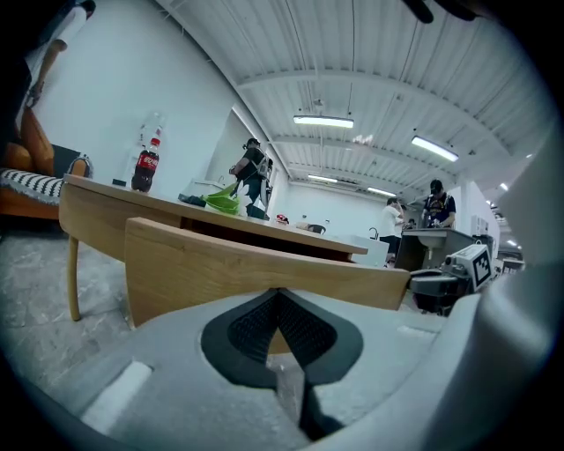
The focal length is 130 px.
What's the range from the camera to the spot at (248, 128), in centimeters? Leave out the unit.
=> 289.5
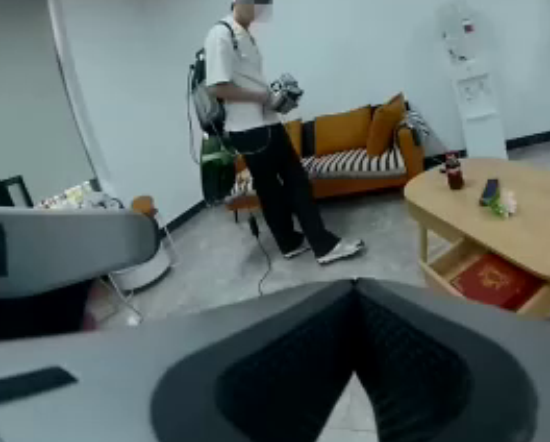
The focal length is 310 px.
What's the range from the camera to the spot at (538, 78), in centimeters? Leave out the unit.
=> 174.4
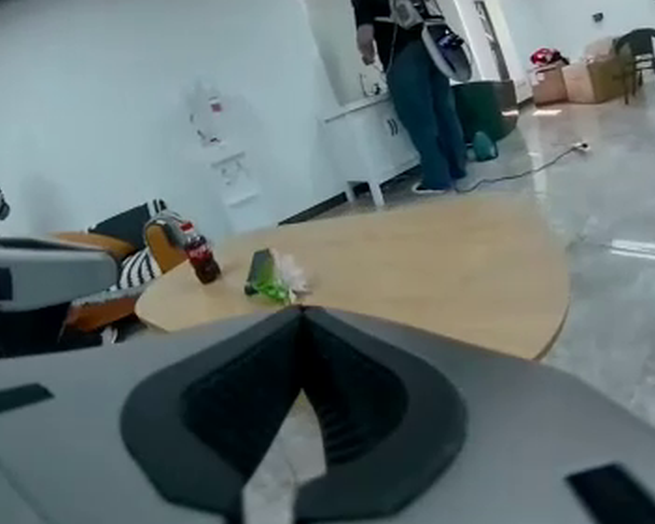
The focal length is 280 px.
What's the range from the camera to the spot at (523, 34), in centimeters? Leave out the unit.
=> 313.3
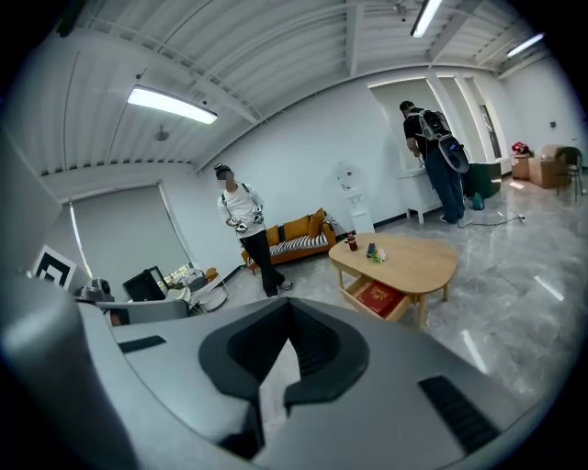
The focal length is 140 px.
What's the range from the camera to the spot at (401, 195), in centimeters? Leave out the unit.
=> 208.5
